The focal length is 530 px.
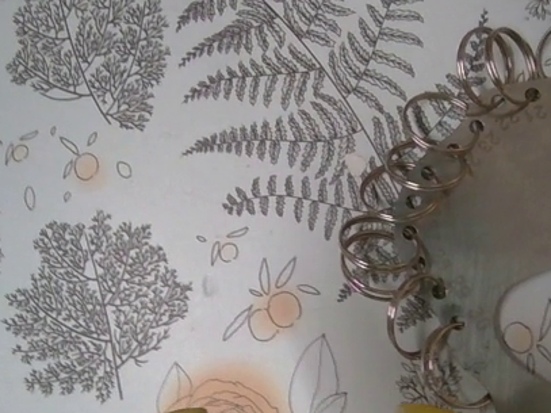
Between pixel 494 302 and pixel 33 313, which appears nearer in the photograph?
pixel 494 302

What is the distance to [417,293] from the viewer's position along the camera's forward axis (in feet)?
0.490

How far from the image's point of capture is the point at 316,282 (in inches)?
6.16

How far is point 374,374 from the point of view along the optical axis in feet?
0.486

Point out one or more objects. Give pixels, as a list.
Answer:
- keyring [498, 61]

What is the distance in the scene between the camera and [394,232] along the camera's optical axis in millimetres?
153

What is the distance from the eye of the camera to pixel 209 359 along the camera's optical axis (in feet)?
0.521

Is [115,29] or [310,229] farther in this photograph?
[115,29]

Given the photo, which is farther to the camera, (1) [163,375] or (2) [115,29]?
(2) [115,29]

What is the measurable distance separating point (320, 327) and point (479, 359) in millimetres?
46

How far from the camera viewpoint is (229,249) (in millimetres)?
164

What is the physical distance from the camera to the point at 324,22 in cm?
17.0

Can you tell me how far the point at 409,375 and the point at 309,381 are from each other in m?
0.029

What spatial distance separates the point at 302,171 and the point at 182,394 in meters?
0.077

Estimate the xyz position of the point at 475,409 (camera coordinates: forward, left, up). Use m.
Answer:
(0.141, -0.055, -0.056)

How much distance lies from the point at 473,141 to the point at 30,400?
0.159 metres

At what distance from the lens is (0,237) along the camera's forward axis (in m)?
0.181

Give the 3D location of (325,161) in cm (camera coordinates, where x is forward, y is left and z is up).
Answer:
(16.2, -1.5, 1.4)
